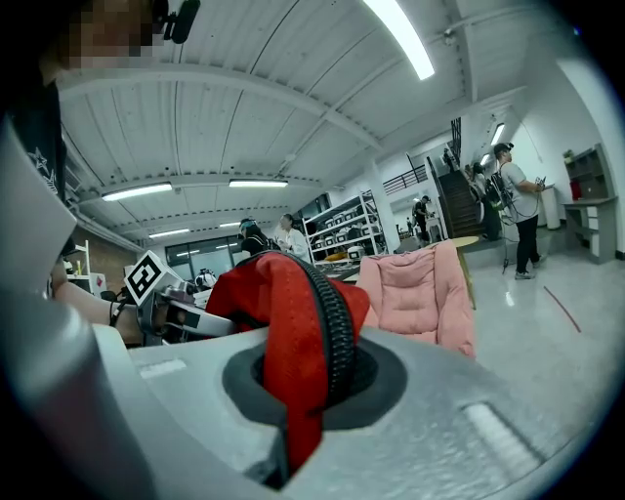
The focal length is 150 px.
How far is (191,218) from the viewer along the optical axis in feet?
12.17

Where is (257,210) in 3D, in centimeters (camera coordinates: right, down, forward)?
(-205.9, -132.1, 502.8)

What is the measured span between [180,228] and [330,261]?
16.197 ft

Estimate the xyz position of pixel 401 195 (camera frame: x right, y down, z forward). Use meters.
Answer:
(4.031, -2.378, 6.060)

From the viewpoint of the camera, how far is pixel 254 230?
1588mm

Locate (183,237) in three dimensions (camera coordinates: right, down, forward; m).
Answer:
(-4.987, -0.355, 4.512)

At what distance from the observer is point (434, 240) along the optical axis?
395.7cm

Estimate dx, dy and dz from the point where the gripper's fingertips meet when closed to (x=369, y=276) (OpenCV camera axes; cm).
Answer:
(39.1, 15.5, 87.9)

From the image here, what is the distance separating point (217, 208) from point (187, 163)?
2.25 m

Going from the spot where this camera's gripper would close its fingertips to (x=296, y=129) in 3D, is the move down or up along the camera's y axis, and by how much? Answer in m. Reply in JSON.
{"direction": "up", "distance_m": 1.955}

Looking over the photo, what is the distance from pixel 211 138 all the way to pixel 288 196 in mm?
3178

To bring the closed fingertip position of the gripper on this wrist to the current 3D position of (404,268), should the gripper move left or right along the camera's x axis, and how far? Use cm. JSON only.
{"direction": "right", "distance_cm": 59.3}

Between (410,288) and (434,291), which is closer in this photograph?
(434,291)

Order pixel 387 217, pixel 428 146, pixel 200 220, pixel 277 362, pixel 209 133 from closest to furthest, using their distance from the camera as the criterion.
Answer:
pixel 277 362, pixel 209 133, pixel 387 217, pixel 200 220, pixel 428 146

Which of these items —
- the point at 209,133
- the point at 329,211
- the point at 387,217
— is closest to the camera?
the point at 209,133

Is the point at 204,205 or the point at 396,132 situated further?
the point at 204,205

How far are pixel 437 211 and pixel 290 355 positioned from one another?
526.9 centimetres

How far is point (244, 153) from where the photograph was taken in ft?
7.26

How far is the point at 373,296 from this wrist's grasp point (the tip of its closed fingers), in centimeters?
93.6

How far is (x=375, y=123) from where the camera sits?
211.2 centimetres

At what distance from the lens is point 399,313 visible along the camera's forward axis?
0.80m

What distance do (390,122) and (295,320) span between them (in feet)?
11.20

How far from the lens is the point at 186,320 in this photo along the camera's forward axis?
0.452ft

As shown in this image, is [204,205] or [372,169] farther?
[204,205]

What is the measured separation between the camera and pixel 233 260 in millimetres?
5743

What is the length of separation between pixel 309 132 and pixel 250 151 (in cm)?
107.3

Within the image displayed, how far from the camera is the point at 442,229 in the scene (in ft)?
11.63
